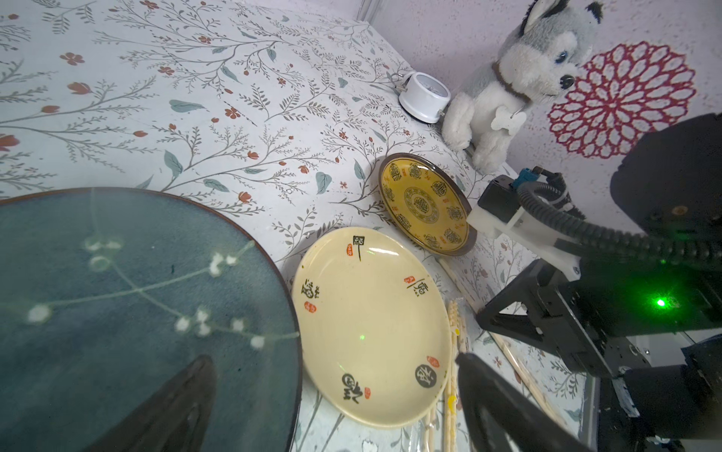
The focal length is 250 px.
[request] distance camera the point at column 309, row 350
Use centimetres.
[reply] 17.5
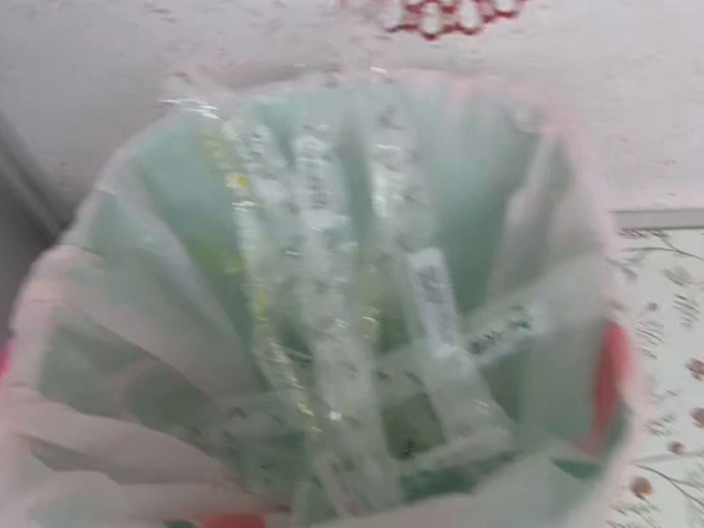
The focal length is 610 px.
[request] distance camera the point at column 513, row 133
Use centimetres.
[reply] 27.7
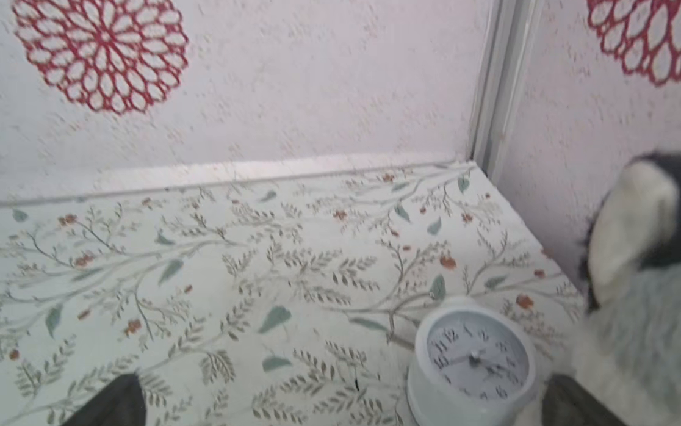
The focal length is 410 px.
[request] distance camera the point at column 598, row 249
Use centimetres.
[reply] 15.1
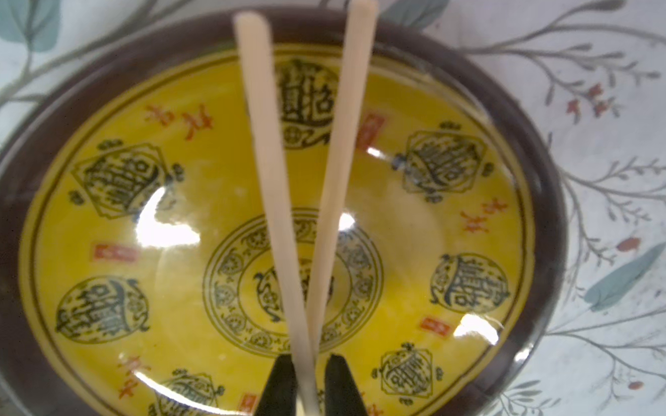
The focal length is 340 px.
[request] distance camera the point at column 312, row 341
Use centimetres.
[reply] 11.3
